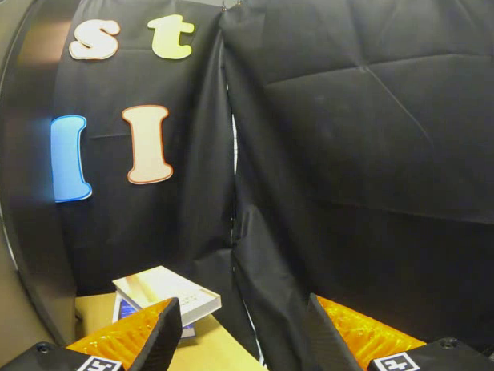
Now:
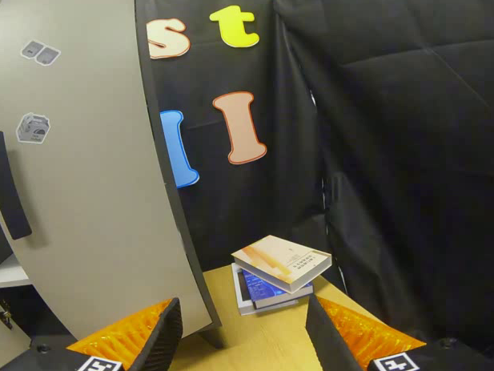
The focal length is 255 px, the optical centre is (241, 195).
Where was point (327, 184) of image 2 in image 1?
[236, 217]
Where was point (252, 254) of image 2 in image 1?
[134, 284]
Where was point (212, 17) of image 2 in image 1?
[150, 23]
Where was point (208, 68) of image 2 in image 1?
[128, 76]
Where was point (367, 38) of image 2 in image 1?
[300, 54]
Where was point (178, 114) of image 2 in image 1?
[82, 121]
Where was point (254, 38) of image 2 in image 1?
[186, 50]
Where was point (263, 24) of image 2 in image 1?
[202, 38]
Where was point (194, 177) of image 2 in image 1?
[86, 192]
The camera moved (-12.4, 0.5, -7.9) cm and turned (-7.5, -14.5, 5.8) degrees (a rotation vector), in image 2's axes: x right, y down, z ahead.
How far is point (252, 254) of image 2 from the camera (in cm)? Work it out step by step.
In image 1: (134, 284)
Lens distortion: too large to triangulate
Estimated depth ≈ 70.6 cm
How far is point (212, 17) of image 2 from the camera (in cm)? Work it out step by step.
In image 1: (150, 23)
Lens distortion: too large to triangulate
Estimated depth ≈ 76.3 cm
